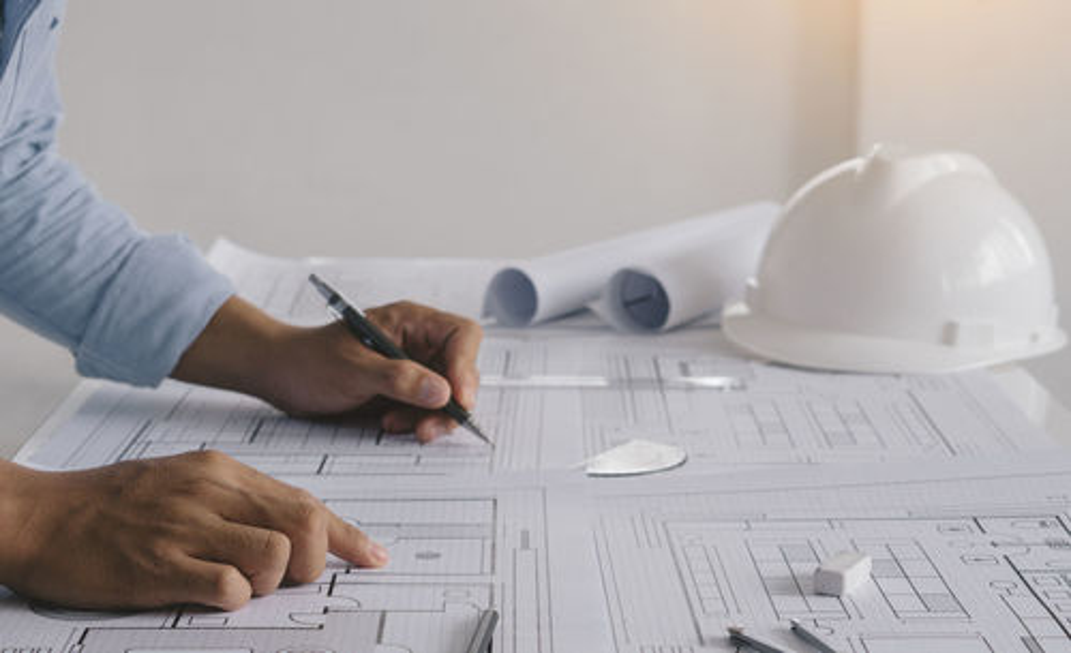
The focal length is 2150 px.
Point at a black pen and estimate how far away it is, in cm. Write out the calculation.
Position in the image: (384, 345)
Edge pixels: (309, 277), (493, 444)
Size in pixels = √((493 - 309)² + (444 - 277)²) = 248 px
Actual size ≈ 13.8 cm
Distance from the camera = focal length × actual size / size in pixels = 2150 × 13.8 / 248 = 119.6 cm
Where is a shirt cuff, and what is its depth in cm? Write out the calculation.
Position in the image: (151, 313)
Edge pixels: (97, 375), (200, 253)
Size in pixels = √((200 - 97)² + (375 - 253)²) = 160 px
Actual size ≈ 9.3 cm
Distance from the camera = focal length × actual size / size in pixels = 2150 × 9.3 / 160 = 125.0 cm
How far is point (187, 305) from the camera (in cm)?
124.7
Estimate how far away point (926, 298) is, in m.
1.275
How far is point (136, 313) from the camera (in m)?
1.243
